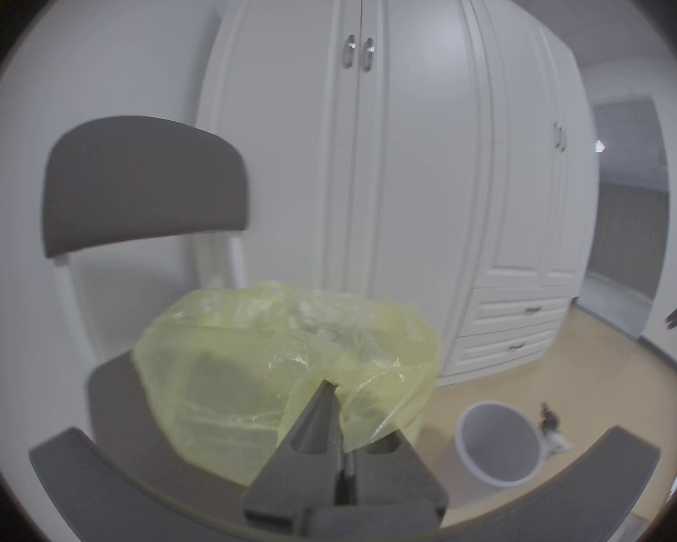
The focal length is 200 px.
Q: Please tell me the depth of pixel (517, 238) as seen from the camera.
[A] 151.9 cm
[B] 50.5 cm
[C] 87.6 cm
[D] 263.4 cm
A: B
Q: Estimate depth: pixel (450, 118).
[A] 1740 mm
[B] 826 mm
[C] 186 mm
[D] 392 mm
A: D
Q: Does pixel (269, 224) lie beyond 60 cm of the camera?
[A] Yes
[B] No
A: B
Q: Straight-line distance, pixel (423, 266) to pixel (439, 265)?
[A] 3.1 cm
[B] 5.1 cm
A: B
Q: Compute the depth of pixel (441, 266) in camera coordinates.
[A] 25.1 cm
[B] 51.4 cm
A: B
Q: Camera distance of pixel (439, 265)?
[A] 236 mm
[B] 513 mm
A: B
